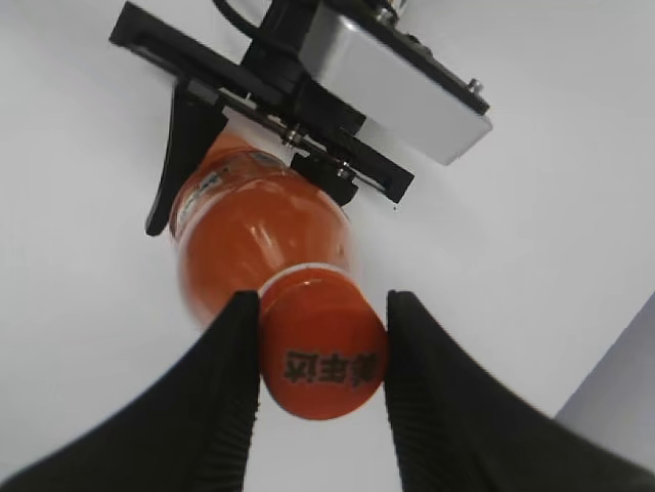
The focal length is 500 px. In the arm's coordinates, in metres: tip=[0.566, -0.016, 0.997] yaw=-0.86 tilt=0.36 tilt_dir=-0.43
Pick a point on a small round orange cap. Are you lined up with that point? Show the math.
Small round orange cap: at (321, 335)
Where the gripper would land: (324, 332)
Offset right in the picture ≈ -0.006 m
Offset up in the picture ≈ 0.007 m
Picture right, in the arm's axes = (cos(yaw), sin(yaw)) = (cos(-0.86), sin(-0.86)) = (0.652, -0.758)
Picture up, in the arm's axes = (-sin(yaw), cos(yaw)) = (0.758, 0.652)
Move = offset right · picture right + offset up · picture up = -0.006 · (0.652, -0.758) + 0.007 · (0.758, 0.652) = (0.001, 0.009) m
New position = tip + move = (0.566, -0.016) + (0.001, 0.009) = (0.567, -0.007) m
Distance to move = √(0.001² + 0.009²) = 0.009 m
Lined up (within 0.02 m)? 0.009 < 0.02, so yes
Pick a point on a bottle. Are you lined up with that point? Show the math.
Bottle: at (253, 228)
Where the gripper would land: (324, 332)
Offset right in the picture ≈ -0.009 m
Offset up in the picture ≈ 0.016 m
Picture right, in the arm's axes = (cos(yaw), sin(yaw)) = (cos(-0.86), sin(-0.86)) = (0.652, -0.758)
Picture up, in the arm's axes = (-sin(yaw), cos(yaw)) = (0.758, 0.652)
Move = offset right · picture right + offset up · picture up = -0.009 · (0.652, -0.758) + 0.016 · (0.758, 0.652) = (0.006, 0.017) m
New position = tip + move = (0.566, -0.016) + (0.006, 0.017) = (0.572, 0.001) m
Distance to move = √(0.006² + 0.017²) = 0.018 m
Lined up (within 0.02 m)? 0.018 < 0.02, so yes
